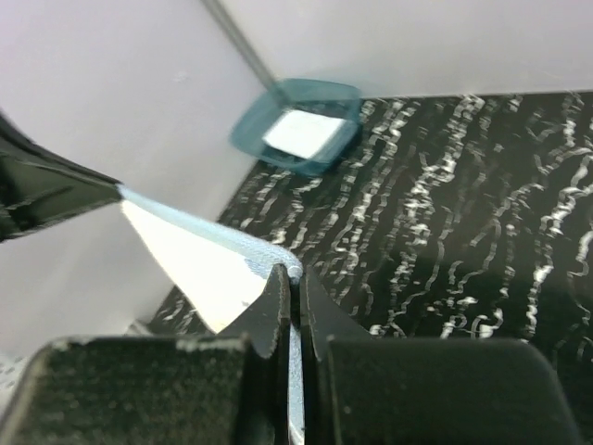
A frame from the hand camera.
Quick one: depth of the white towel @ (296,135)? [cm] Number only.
91.8
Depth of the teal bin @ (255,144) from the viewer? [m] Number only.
1.001
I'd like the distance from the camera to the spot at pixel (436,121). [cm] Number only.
73.1
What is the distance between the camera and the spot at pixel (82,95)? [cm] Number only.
72.3
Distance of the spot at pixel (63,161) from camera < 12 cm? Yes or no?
no
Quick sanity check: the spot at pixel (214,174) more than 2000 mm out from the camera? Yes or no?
no
